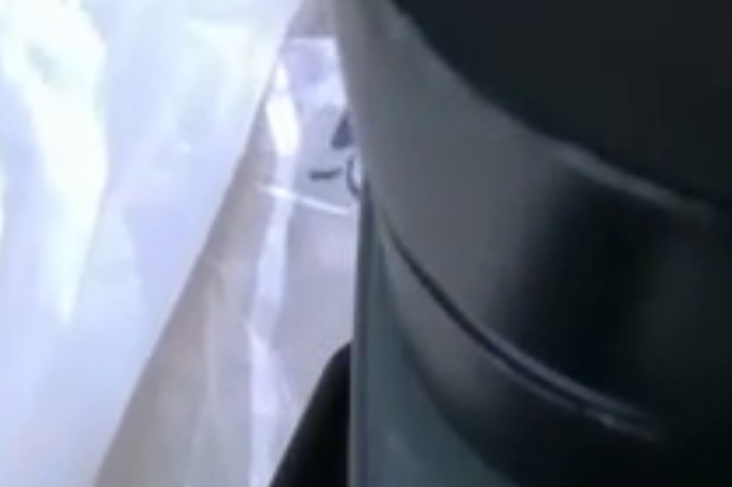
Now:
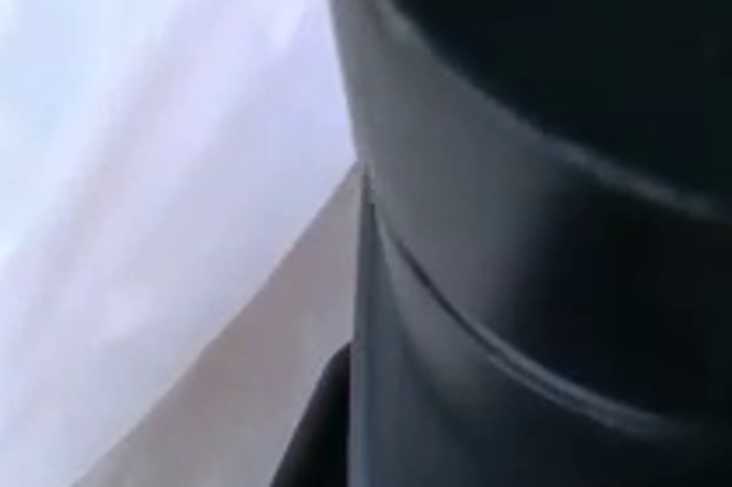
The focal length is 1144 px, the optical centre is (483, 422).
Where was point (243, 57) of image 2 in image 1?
[28, 341]
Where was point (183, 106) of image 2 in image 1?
out of view
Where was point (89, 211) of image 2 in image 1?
out of view
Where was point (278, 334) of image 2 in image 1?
out of view
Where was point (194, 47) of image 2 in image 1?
out of view
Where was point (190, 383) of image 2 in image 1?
out of view
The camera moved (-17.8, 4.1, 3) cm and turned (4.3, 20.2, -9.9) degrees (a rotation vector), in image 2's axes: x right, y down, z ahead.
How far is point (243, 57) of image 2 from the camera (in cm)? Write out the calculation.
In image 1: (28, 341)
Lens distortion: small
Corrected for the turn = (28, 341) rotated by (-4.3, -20.2, 9.9) degrees = (-515, 283)
Disparity in x = -515 - 243 = -758 px
Pixels from centre = -515 - 483 = -998 px
Depth = (focal length * move right - pixels from centre * move ahead) / disparity = (1144 * (-17.8) - (-998) * 3) / (-758) = (-20363.2 - (-2994)) / (-758) = -17369.2 / (-758) = 22.9 cm
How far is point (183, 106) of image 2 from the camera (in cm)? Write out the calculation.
In image 1: out of view, so can't triangulate
Depth by eye ≈ 22.2 cm
